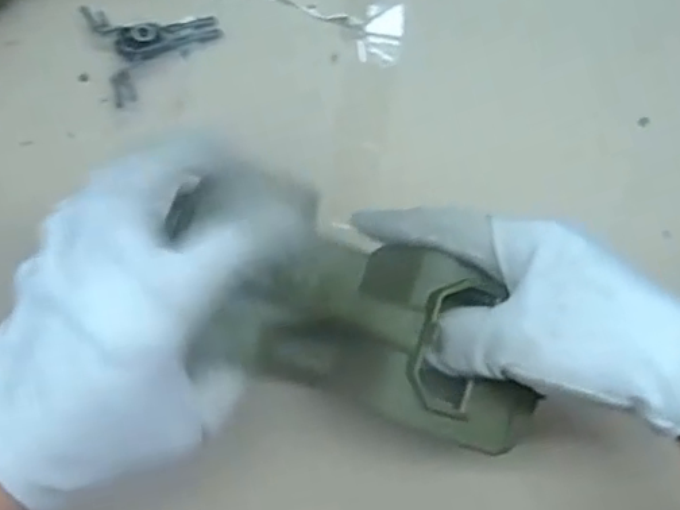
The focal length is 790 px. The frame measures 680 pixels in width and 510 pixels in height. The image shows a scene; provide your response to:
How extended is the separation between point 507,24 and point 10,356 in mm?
368

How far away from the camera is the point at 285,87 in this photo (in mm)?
481

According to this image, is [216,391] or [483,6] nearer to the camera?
[216,391]

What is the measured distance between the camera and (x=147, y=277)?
0.278 metres

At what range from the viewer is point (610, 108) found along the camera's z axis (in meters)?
0.492

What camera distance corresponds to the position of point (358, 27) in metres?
0.496

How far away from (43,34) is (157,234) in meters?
0.249

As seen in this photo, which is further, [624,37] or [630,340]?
[624,37]

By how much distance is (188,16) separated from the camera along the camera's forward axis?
1.582 feet

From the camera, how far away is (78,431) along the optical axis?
0.901 ft

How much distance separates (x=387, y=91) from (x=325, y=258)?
0.495ft

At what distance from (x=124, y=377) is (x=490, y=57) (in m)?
0.326

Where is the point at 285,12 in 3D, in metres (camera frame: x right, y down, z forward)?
(-0.035, -0.151, 0.495)

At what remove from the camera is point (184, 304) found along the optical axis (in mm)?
282

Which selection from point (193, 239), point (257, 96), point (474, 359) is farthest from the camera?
point (257, 96)

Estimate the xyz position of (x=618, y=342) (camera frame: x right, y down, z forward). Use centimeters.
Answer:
(10.2, 3.2, 30.7)

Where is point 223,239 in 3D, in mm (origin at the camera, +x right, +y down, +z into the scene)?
(-43, -6, 291)

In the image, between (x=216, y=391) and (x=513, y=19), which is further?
(x=513, y=19)

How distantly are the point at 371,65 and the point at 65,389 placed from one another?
29.2 cm

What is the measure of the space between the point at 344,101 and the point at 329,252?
13.4 centimetres

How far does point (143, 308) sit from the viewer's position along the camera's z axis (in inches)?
10.89

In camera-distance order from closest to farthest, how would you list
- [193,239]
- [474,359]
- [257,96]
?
[193,239] → [474,359] → [257,96]

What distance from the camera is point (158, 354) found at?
279 mm
